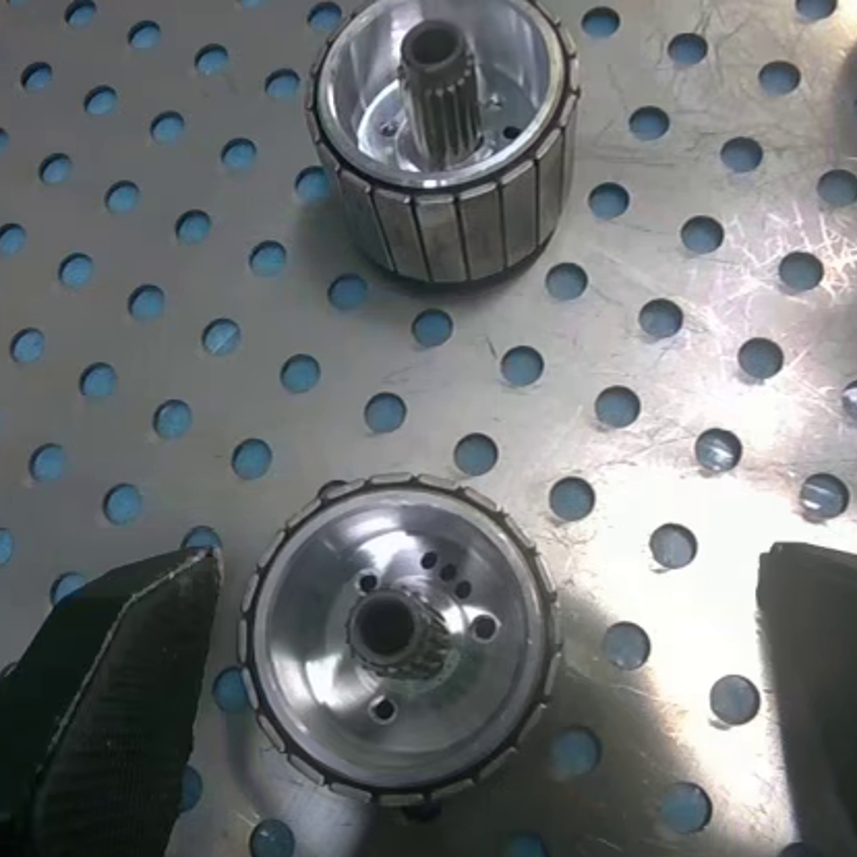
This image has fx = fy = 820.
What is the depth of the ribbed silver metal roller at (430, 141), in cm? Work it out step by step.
Real size ≈ 3.4 cm
Edge pixels: (315, 141), (572, 141)
Apparent size = 572 - 315 = 257 px
Depth = focal length · real size / apparent size = 820 · 3.4 / 257 = 10.8 cm
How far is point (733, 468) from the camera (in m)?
0.112
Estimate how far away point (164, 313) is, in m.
0.132
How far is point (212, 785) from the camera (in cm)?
11.1
